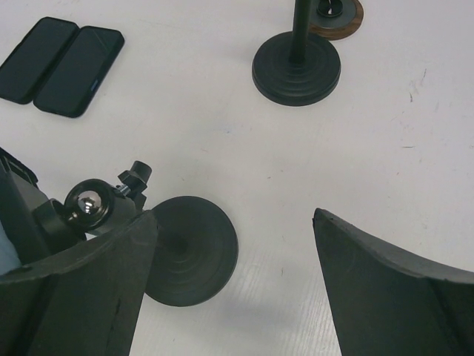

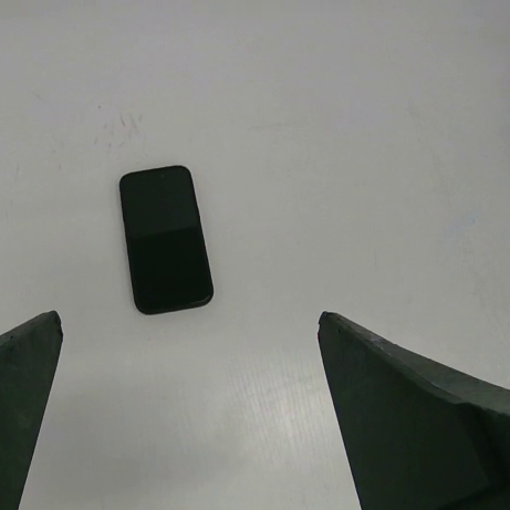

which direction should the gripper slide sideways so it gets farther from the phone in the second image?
right
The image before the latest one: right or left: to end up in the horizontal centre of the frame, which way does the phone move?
right
